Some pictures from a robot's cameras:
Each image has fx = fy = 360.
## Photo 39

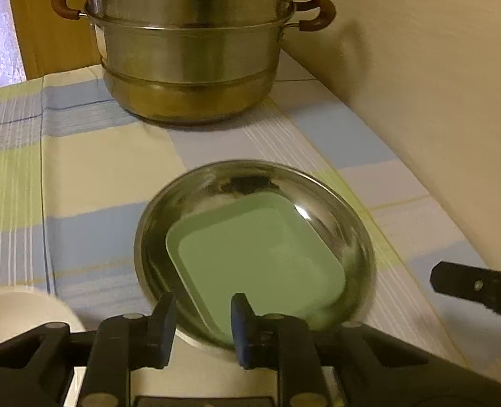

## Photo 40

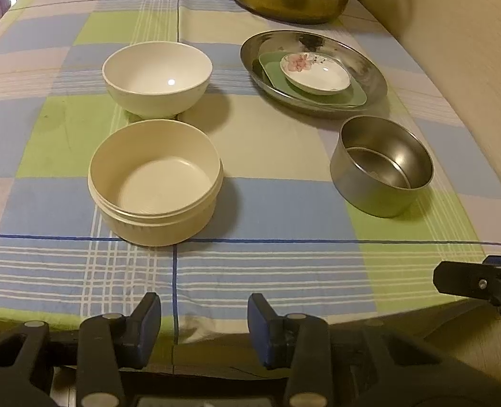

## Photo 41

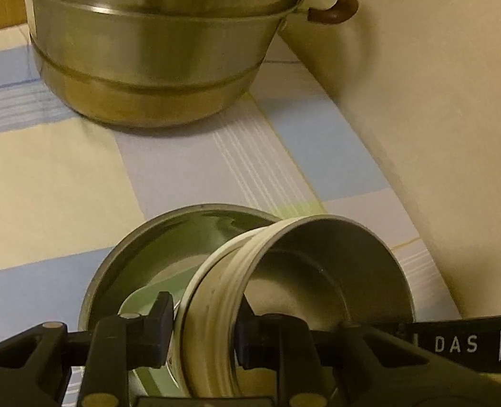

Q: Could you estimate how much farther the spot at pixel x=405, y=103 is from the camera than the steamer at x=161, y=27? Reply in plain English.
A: The spot at pixel x=405, y=103 sits 0.156 m further back.
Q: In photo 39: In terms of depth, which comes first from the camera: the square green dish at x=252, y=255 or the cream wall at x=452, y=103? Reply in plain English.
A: Closer: the square green dish
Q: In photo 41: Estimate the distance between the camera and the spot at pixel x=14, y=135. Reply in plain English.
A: 0.291 m or so.
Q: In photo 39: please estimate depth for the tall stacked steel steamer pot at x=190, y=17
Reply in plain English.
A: It's roughly 0.342 m from the lens.
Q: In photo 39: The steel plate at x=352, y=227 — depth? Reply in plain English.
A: Somewhere near 0.333 m.
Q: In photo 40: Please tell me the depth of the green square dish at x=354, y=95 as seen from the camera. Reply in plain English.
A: That's 0.485 m.
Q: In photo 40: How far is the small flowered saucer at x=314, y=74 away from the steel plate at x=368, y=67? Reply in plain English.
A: About 0.086 m, straight-line.
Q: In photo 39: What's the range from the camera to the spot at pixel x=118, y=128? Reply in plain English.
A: Maybe 0.446 m.
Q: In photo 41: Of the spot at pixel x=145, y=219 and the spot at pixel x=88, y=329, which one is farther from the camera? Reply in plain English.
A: It would be the spot at pixel x=145, y=219.
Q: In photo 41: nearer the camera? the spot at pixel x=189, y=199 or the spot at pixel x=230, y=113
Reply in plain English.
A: Looks like the spot at pixel x=189, y=199.
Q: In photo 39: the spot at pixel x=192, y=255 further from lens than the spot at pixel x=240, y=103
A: no
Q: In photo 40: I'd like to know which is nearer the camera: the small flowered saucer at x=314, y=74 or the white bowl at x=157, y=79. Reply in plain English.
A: The white bowl sits closer.
